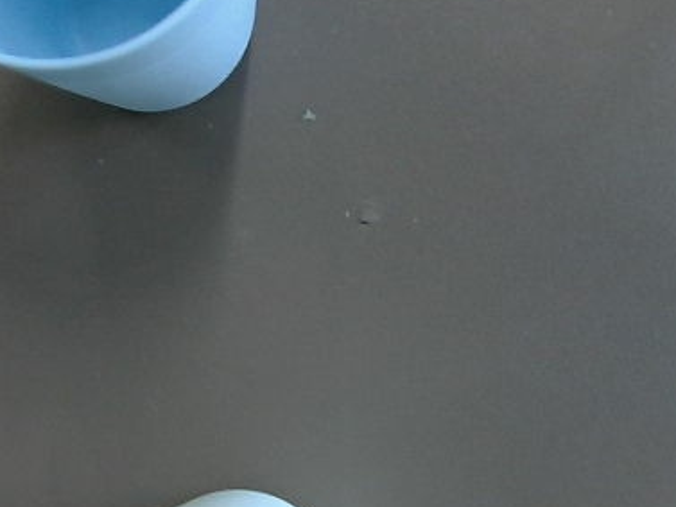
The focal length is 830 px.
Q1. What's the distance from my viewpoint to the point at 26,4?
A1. 21.5cm.

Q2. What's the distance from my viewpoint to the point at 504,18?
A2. 23.3cm.

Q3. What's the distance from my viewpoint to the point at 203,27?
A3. 16.8cm.

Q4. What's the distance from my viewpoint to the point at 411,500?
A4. 22.5cm.

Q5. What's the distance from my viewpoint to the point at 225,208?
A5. 23.1cm.

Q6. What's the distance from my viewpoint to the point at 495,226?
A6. 23.0cm.

